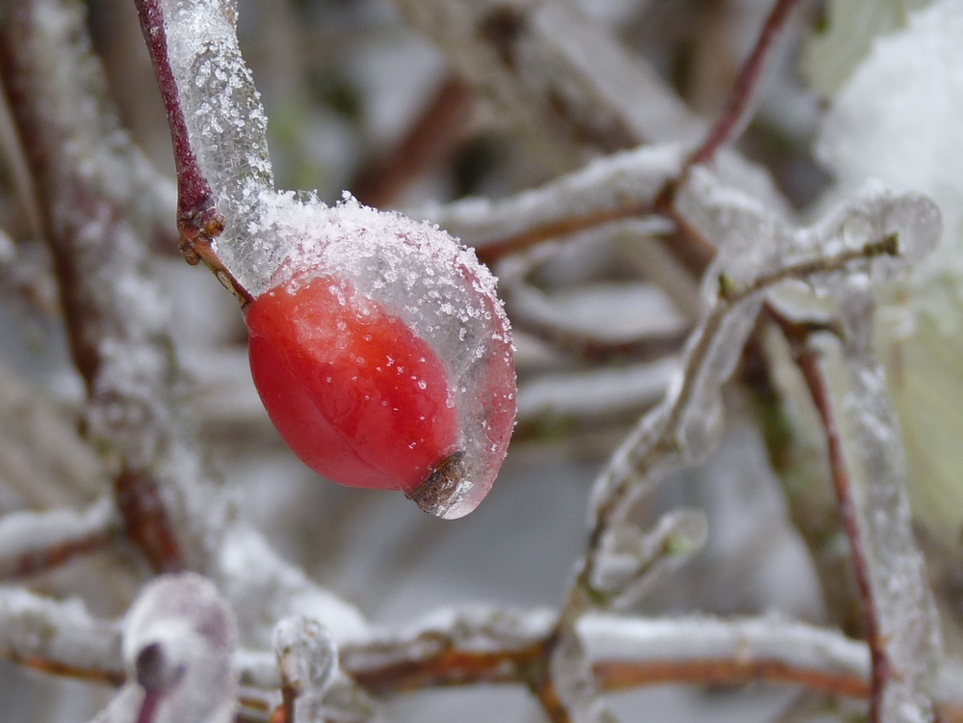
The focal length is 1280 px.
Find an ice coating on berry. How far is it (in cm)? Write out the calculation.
Position in the image: (398, 358)
Endpoints: (288, 196), (476, 505)
Span in pixels = √((476 − 288)² + (505 − 196)²) = 362 px
Actual span ≈ 2.1 cm
Distance from the camera = focal length × actual span ÷ span in pixels = 1280 × 2.1 ÷ 362 = 7.4 cm
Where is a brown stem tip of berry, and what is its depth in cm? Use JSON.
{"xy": [441, 486], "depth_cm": 7.5}
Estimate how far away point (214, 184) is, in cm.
7.3
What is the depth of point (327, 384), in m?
0.07
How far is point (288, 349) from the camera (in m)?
0.07
